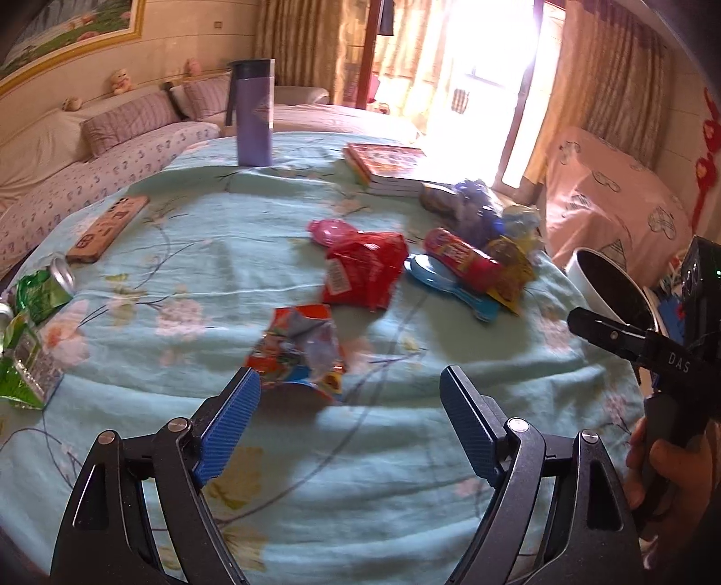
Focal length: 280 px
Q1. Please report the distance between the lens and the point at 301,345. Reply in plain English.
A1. Somewhere near 0.158 meters.

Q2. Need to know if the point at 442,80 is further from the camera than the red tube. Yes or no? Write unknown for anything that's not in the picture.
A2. yes

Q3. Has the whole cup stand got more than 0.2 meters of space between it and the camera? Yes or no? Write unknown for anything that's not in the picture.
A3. unknown

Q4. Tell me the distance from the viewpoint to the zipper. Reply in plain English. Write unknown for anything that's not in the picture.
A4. unknown

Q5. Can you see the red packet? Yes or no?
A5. yes

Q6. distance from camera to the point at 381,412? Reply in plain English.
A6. Depth: 0.164 meters.

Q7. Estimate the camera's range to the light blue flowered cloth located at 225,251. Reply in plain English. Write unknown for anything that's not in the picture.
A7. Roughly 0.261 meters from the viewpoint.

